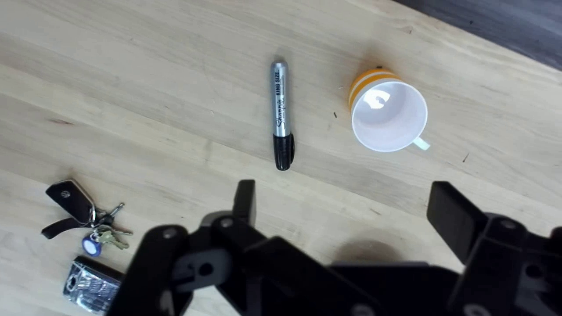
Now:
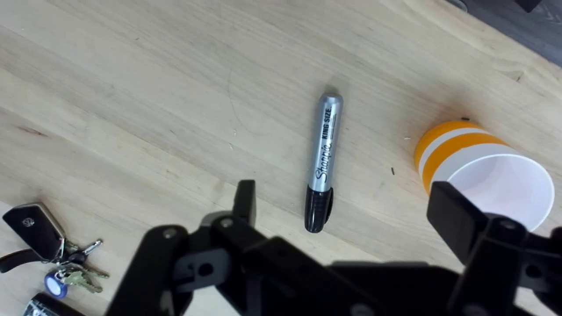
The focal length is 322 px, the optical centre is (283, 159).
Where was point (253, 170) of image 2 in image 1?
[231, 129]
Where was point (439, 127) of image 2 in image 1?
[360, 76]
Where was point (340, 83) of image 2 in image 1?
[285, 52]
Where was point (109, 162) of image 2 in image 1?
[122, 138]
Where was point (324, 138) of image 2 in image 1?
[277, 94]
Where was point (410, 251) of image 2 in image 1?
[360, 177]
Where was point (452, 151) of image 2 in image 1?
[361, 87]
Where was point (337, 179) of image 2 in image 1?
[295, 126]
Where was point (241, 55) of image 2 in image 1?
[209, 41]
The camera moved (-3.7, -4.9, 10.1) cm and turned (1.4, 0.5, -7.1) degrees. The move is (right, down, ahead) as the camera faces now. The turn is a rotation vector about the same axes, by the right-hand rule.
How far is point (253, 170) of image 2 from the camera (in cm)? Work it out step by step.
Same point in image 1: (231, 129)
Lens distortion: small
Corrected for the turn = (231, 129) rotated by (-1.4, -0.5, 7.1) degrees = (232, 131)
Parallax in y = 131 − 170 = -39 px
Pixels from centre = 131 − 159 = -28 px
Depth = (focal length × move down − pixels from centre × move ahead) ÷ parallax = (322 × (-4.9) − (-28) × 10.1) ÷ (-39) = (-1577.8 − (-282.8)) ÷ (-39) = -1295 ÷ (-39) = 33.2 cm
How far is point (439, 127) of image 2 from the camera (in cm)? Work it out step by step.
Same point in image 1: (360, 76)
Lens distortion: small
Corrected for the turn = (360, 76) rotated by (-1.4, -0.5, 7.1) degrees = (366, 94)
Parallax in x = 366 − 439 = -73 px
Pixels from centre = 366 − 283 = 83 px
Depth = (focal length × move right − pixels from centre × move ahead) ÷ parallax = (322 × (-3.7) − 83 × 10.1) ÷ (-73) = (-1191.4 − 838.3) ÷ (-73) = -2029.7 ÷ (-73) = 27.8 cm
